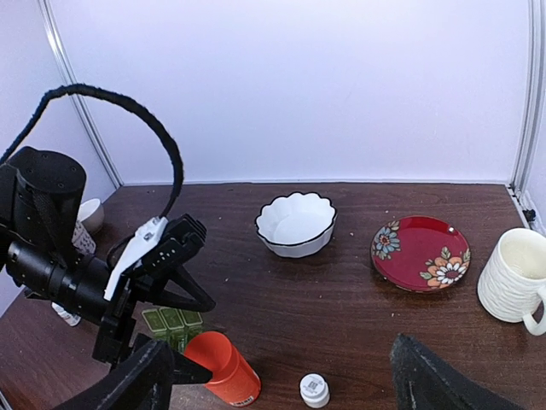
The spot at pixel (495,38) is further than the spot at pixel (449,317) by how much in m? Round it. 0.05 meters.
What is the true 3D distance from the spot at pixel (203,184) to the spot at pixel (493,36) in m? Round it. 0.76 meters.
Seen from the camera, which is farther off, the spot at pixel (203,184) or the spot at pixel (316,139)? The spot at pixel (203,184).
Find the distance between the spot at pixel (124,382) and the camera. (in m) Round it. 0.06 meters.
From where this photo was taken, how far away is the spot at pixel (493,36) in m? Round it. 0.36 meters.
